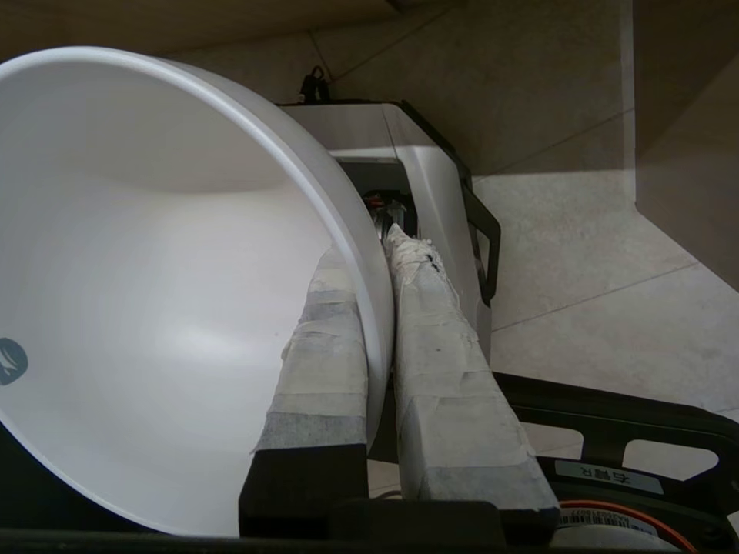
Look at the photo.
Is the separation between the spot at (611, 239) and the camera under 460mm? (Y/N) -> N
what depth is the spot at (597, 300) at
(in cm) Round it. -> It's 110cm away.
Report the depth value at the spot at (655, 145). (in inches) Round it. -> Around 32in.
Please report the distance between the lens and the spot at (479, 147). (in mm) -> Approximately 1057mm.
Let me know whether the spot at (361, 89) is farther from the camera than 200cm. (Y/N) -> N
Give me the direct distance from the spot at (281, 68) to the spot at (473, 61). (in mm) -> About 415mm, straight-line.
